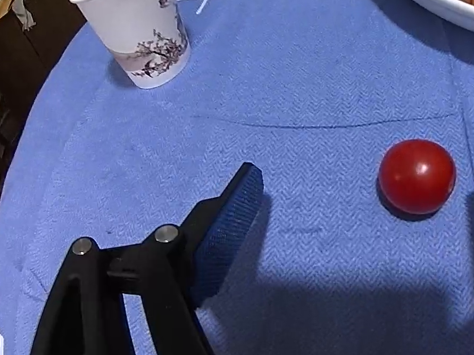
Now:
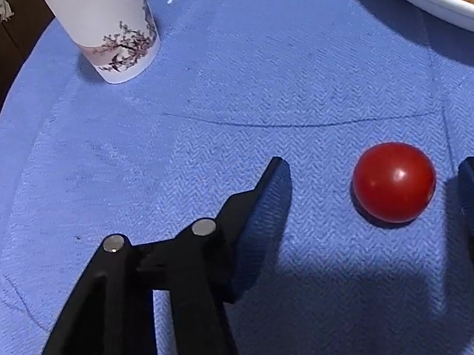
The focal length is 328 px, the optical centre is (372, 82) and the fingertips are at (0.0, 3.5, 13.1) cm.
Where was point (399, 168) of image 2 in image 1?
[422, 163]
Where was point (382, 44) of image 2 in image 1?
[405, 51]
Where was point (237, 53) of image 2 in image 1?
[266, 60]
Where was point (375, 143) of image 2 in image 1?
[399, 141]
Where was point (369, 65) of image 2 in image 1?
[392, 71]
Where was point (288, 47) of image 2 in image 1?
[315, 54]
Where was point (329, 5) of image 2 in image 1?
[353, 15]
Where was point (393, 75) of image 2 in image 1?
[416, 80]
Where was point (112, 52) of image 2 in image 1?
[145, 58]
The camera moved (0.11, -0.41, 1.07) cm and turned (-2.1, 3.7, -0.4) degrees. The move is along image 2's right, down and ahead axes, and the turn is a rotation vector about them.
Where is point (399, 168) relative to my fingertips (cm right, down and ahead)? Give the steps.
Match in image 1: (422, 163)
Lens distortion: small
Without the rotation = (422, 163) rotated by (2.1, -3.7, 0.4) degrees = (400, 150)
Parallax in y = 150 - 168 = -18 px
Pixels from centre = 150 - 82 = 68 px
Depth = (focal length * move down - pixels from centre * move ahead) / parallax = (328 * (-0.41) - 68 * 1.07) / (-18) = (-134.48 - 72.76) / (-18) = -207.24 / (-18) = 11.5 cm
Right of the camera = (x - centre x) * depth / focal length = (399 - 372) * 11.5 / 328 = 0.9 cm
Down from the camera = (y - centre y) * depth / focal length = (168 - 82) * 11.5 / 328 = 3.0 cm
From the fingertips = (right, down, depth) - fingertips = (0.9, 3.0, 11.5) - (0.0, 3.5, 13.1) = (0.9, -0.5, -1.6) cm
Is that point where the fingertips would close? yes
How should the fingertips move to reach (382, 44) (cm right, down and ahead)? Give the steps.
Match in image 1: (405, 51)
Lens distortion: small
Without the rotation = (405, 51) rotated by (2.1, -3.7, 0.4) degrees = (384, 39)
Parallax in y = 39 - 44 = -5 px, too small to triangulate
Depth by eye ~ 18.7 cm
Right of the camera = (x - centre x) * depth / focal length = (382 - 372) * 18.7 / 328 = 0.6 cm
Down from the camera = (y - centre y) * depth / focal length = (44 - 82) * 18.7 / 328 = -2.2 cm
From the fingertips = (right, down, depth) - fingertips = (0.6, -2.2, 18.7) - (0.0, 3.5, 13.1) = (0.6, -5.7, 5.6) cm
Is that point where the fingertips would close? no
